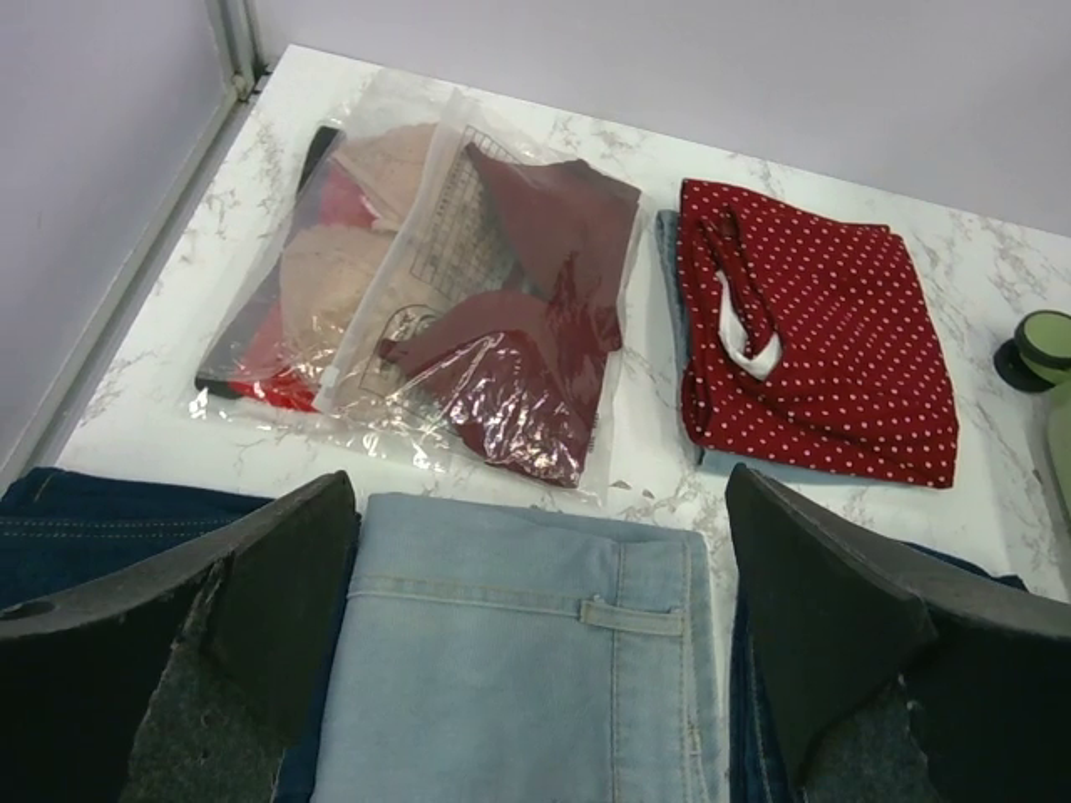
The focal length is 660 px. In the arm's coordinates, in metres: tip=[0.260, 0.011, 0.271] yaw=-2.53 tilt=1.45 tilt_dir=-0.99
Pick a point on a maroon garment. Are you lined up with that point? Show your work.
Maroon garment: pixel (511, 363)
Spot straight below the gripper: (457, 676)
Gap right in the image ~ 0.021 m
Gap up in the image ~ 0.190 m
Image right, in the arm's axes = (cos(yaw), sin(yaw)) = (cos(-2.53), sin(-2.53)) = (-0.819, -0.574)
Image up, in the arm's axes = (-sin(yaw), cos(yaw)) = (0.574, -0.819)
Move = gap right * image right + gap up * image up = 0.021 * (-0.819, -0.574) + 0.190 * (0.574, -0.819) = (0.092, -0.168) m
New position = tip + move = (0.260, 0.011) + (0.092, -0.168) = (0.352, -0.157) m
Distance to move = sqrt(0.092**2 + (-0.168)**2) = 0.192 m
Lined up (within 0.02 m)? 0.192 >= 0.02, so no
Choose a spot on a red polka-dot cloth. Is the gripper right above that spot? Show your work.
Red polka-dot cloth: pixel (854, 400)
Spot straight below the gripper: (457, 676)
Gap right in the image ~ 0.264 m
Gap up in the image ~ 0.183 m
Image right, in the arm's axes = (cos(yaw), sin(yaw)) = (cos(-2.53), sin(-2.53)) = (-0.819, -0.574)
Image up, in the arm's axes = (-sin(yaw), cos(yaw)) = (0.574, -0.819)
Move = gap right * image right + gap up * image up = 0.264 * (-0.819, -0.574) + 0.183 * (0.574, -0.819) = (-0.111, -0.301) m
New position = tip + move = (0.260, 0.011) + (-0.111, -0.301) = (0.149, -0.290) m
Distance to move = sqrt((-0.111)**2 + (-0.301)**2) = 0.321 m
Lined up (within 0.02 m)? 0.321 >= 0.02, so no
